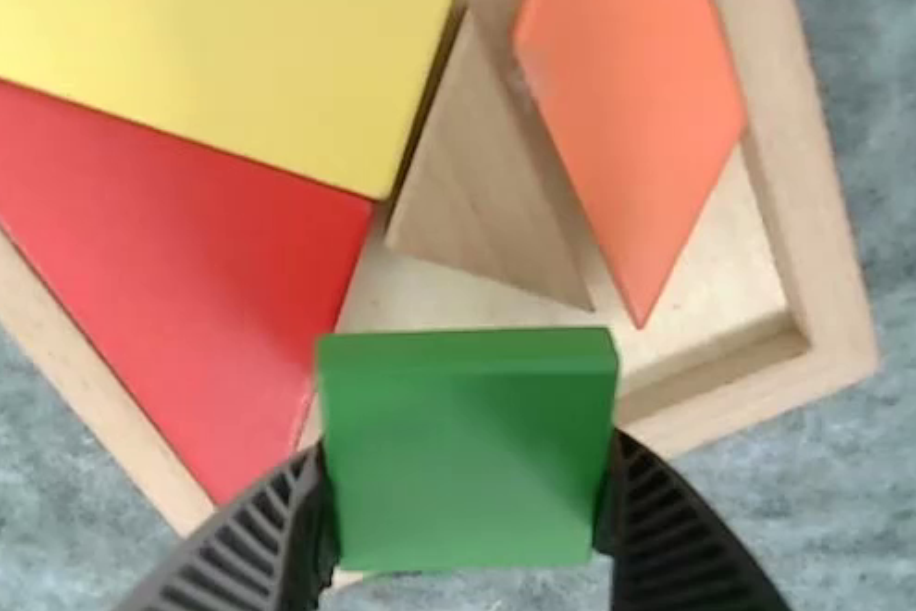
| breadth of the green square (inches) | 1.5 |
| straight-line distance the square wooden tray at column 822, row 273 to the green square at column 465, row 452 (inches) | 2.5 |
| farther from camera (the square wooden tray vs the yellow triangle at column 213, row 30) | square wooden tray |
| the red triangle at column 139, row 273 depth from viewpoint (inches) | 4.8 |
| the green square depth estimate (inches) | 4.4 |
